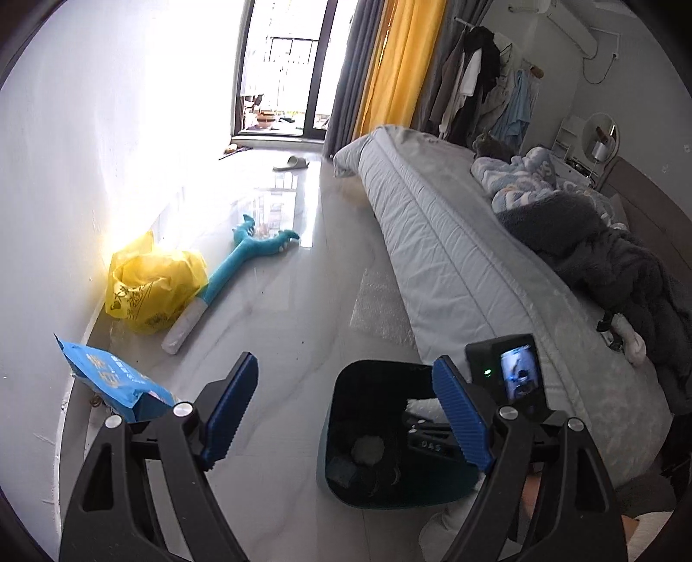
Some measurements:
[request] Please report the distance between the lens and point 164,97.
[reply] 644 millimetres.
[request] Report the depth value at the cat located at 488,147.
[reply] 778 millimetres.
[request] What is the range offset of the slipper located at 292,164 behind point 444,315?
[reply] 1099 millimetres.
[request] How far is the blue plush toy located at 242,259 from where the picture was taken?
[reply] 855 millimetres.
[request] what depth is point 348,467 at
[reply] 470 millimetres.
[request] Checking: how far is point 477,326 from my camera right now?
[reply] 376 millimetres.
[request] Which is closer to the camera if you compare point 224,293 and the bed located at 454,259?
[reply] The bed located at 454,259.
